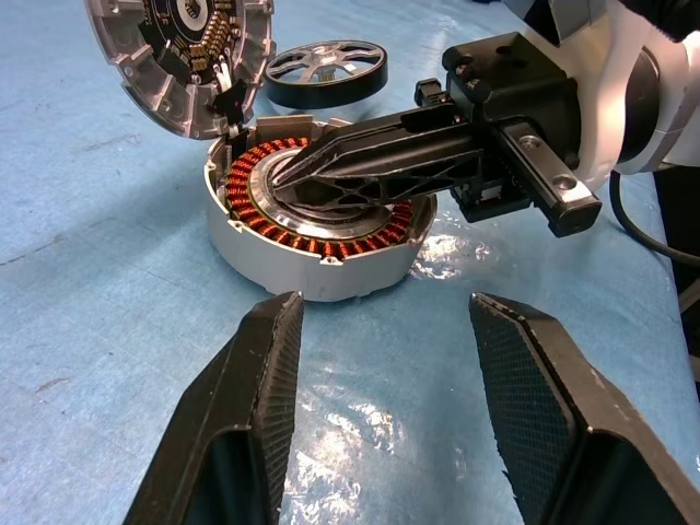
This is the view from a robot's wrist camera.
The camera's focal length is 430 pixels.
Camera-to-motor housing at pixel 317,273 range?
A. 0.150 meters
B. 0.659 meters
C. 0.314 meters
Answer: A
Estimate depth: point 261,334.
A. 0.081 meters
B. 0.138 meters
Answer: A
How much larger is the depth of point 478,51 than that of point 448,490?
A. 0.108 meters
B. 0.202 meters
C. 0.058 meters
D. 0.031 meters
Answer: D
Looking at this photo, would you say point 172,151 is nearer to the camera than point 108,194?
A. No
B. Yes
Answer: A
